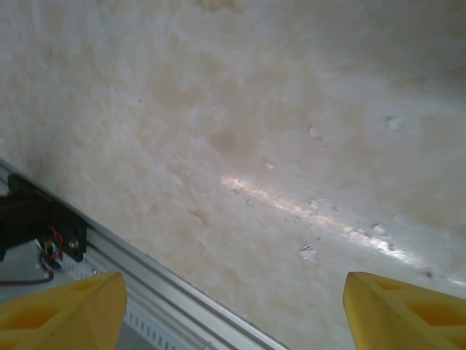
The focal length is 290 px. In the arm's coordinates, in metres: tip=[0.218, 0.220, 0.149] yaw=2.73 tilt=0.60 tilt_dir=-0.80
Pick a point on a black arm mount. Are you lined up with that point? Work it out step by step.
Black arm mount: at (36, 222)
Going straight down, the gripper lands at: (335, 188)
Offset right in the picture ≈ -0.398 m
Offset up in the picture ≈ -0.101 m
Picture right, in the arm's axes = (cos(yaw), sin(yaw)) = (cos(2.73), sin(2.73)) = (-0.916, 0.400)
Picture up, in the arm's axes = (-sin(yaw), cos(yaw)) = (-0.400, -0.916)
Move = offset right × picture right + offset up × picture up = -0.398 × (-0.916, 0.400) + (-0.101) × (-0.400, -0.916) = (0.405, -0.067) m
Target = tip + move = (0.218, 0.220) + (0.405, -0.067) = (0.623, 0.153) m
Distance to move = √(0.405² + (-0.067)²) = 0.411 m
Lined up (within 0.02 m)? 0.411 ≥ 0.02, so no
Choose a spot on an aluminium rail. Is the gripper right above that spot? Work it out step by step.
Aluminium rail: at (175, 292)
Going straight down, the gripper lands at: (335, 188)
Offset right in the picture ≈ -0.165 m
Offset up in the picture ≈ -0.147 m
Picture right, in the arm's axes = (cos(yaw), sin(yaw)) = (cos(2.73), sin(2.73)) = (-0.916, 0.400)
Picture up, in the arm's axes = (-sin(yaw), cos(yaw)) = (-0.400, -0.916)
Move = offset right × picture right + offset up × picture up = -0.165 × (-0.916, 0.400) + (-0.147) × (-0.400, -0.916) = (0.210, 0.069) m
Target = tip + move = (0.218, 0.220) + (0.210, 0.069) = (0.428, 0.289) m
Distance to move = √(0.210² + 0.069²) = 0.221 m
Lined up (within 0.02 m)? 0.221 ≥ 0.02, so no
